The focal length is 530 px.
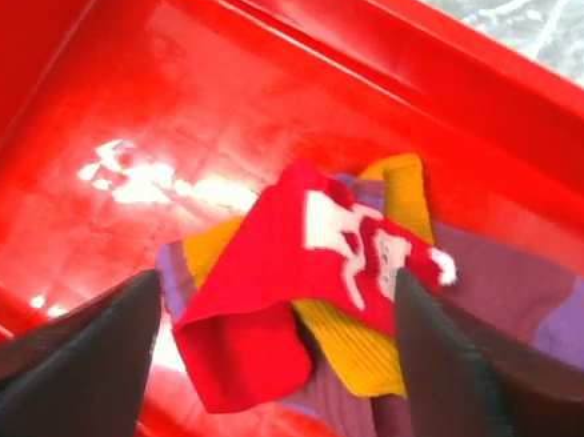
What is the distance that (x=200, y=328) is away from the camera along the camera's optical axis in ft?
0.858

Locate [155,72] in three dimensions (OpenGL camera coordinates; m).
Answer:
(-0.089, 0.095, -0.341)

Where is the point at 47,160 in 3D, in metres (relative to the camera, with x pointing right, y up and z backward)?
(-0.159, 0.038, -0.340)

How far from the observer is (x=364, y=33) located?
28.6cm

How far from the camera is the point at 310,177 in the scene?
24.7 cm

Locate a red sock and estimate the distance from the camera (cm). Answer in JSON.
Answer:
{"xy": [296, 264], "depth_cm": 22.3}

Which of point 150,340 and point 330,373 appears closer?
point 150,340

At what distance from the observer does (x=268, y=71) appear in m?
0.335

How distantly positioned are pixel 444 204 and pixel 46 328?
25.8cm

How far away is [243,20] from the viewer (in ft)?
1.114

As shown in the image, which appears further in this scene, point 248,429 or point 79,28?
point 79,28

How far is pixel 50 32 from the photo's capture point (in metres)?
0.329

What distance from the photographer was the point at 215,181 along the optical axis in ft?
1.081

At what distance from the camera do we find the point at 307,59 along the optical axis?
33.3cm

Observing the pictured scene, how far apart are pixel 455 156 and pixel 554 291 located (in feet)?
0.314

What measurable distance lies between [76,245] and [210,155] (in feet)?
0.336

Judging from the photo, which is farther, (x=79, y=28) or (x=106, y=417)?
(x=79, y=28)

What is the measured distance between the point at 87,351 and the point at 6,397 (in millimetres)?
26
